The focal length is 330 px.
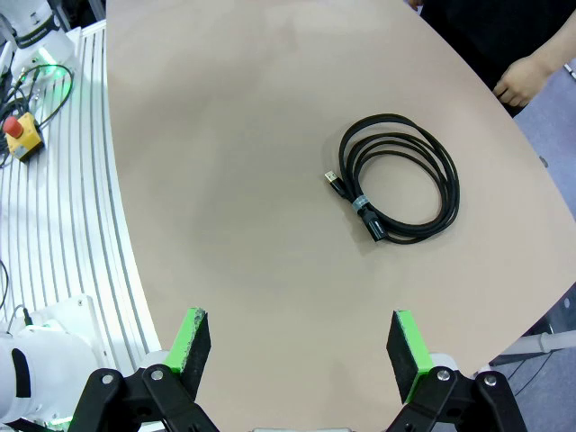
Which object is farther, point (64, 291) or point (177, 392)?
point (64, 291)

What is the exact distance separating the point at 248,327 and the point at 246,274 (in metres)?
0.055

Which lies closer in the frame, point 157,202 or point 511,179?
point 157,202

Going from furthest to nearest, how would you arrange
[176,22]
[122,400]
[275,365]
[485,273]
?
[176,22], [485,273], [275,365], [122,400]

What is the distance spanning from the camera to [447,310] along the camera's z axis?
0.328m

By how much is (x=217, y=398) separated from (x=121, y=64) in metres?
0.524

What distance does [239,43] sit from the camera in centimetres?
46.8

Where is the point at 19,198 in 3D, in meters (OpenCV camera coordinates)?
(-0.579, -0.053, 0.524)

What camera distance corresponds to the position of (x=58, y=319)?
0.430m

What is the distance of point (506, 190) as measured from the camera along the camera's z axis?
38.6 cm

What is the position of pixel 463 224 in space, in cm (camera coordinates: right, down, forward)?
(21.8, 0.2, 36.5)

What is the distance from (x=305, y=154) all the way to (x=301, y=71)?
15.0 centimetres

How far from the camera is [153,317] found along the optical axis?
0.319m

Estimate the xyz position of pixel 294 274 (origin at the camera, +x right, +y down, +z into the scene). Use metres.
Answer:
(0.006, 0.055, 0.340)

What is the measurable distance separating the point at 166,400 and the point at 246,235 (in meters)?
0.280

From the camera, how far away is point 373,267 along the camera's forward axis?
1.129ft

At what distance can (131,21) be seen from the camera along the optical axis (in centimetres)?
50.6

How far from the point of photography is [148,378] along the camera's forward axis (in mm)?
84

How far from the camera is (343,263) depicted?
0.345 m

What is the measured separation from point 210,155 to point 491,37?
0.637m

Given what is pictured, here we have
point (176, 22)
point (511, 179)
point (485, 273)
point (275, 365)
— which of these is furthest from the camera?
point (176, 22)

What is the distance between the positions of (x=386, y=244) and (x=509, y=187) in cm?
22.1

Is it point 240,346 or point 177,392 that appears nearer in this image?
point 177,392
